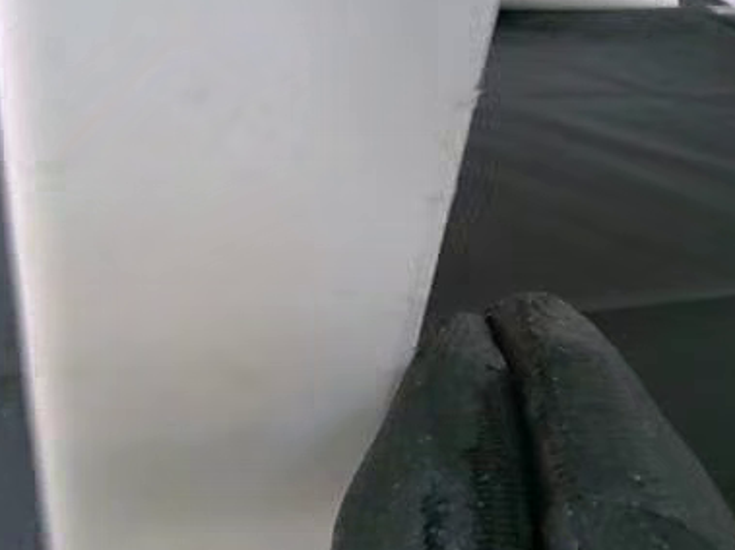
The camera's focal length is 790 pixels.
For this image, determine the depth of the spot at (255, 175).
Approx. 7.3 centimetres.
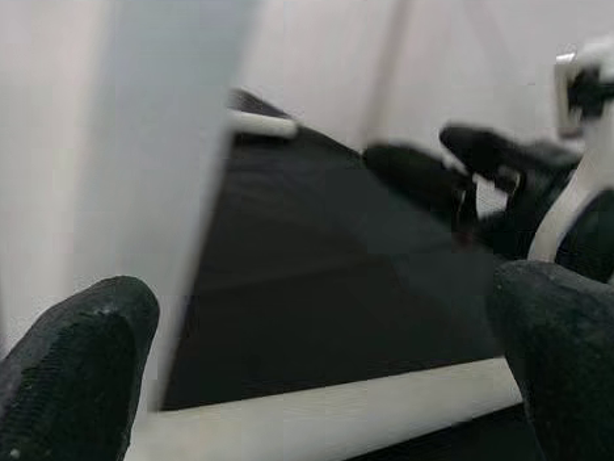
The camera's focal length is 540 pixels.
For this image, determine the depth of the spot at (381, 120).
Approx. 86.7 centimetres.
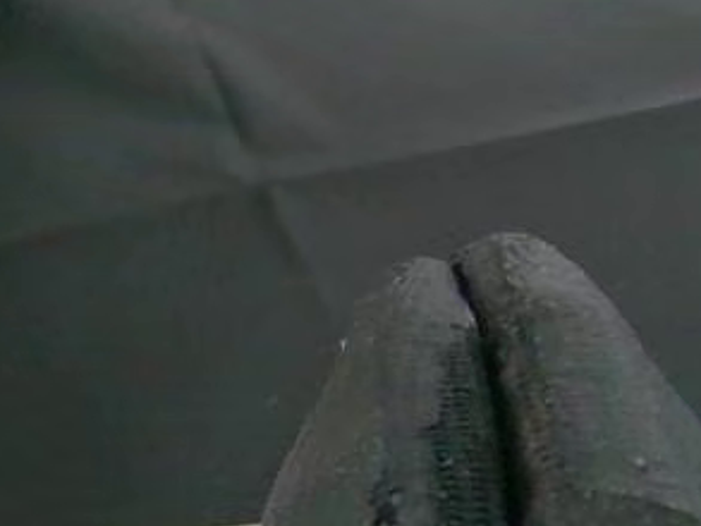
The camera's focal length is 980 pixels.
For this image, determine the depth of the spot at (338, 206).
Approx. 34.1 centimetres.
